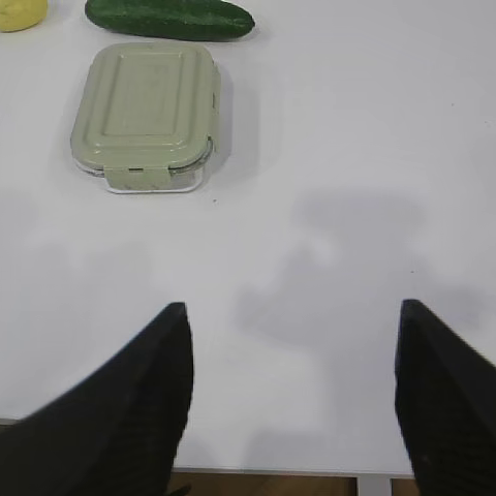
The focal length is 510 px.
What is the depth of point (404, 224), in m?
0.411
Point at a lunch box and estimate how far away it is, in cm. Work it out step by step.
Pixel: (147, 115)
Edge pixels: (75, 117), (220, 117)
Apparent size = 220 - 75 = 145 px
Actual size ≈ 11.1 cm
Depth = focal length * actual size / apparent size = 510 * 11.1 / 145 = 39.0 cm
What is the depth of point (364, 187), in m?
0.432
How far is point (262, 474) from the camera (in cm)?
31.4
